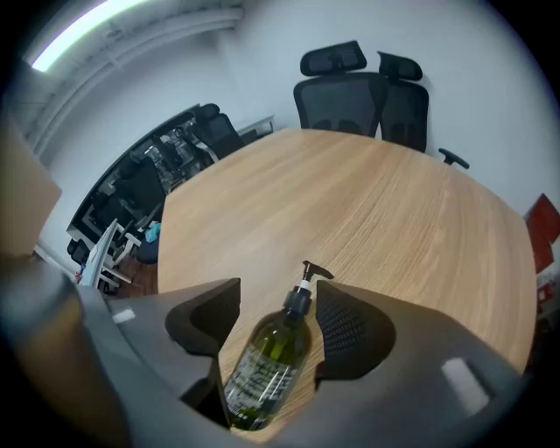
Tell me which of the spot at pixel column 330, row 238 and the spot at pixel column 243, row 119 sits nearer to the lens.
spot at pixel column 330, row 238
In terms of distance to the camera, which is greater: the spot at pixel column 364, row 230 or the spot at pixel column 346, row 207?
spot at pixel column 346, row 207
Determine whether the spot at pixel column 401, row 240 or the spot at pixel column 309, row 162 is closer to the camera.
spot at pixel column 401, row 240
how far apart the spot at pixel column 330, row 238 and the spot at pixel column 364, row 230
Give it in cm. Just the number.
5.3
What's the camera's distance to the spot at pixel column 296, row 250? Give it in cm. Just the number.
19.0
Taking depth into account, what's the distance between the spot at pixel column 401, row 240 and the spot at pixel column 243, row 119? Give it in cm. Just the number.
226.7
